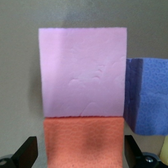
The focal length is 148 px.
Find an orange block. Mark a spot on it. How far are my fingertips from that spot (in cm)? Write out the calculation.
Where the fingertips would meet: pixel (81, 137), depth ≈ 16.4 cm
Orange block: pixel (84, 144), depth ≈ 10.8 cm
Ahead = object depth - fingertip depth = 10.8 - 16.4 = -5.6 cm
Right of the fingertips ≈ 0.6 cm
Down from the fingertips ≈ -1.5 cm
Distance = √(ahead² + right² + down²) = √((-5.6)² + 0.6² + (-1.5)²) = 5.8 cm
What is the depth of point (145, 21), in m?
0.156
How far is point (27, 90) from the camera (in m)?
0.164
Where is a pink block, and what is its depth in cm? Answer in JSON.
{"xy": [83, 72], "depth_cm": 9.9}
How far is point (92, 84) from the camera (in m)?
0.101
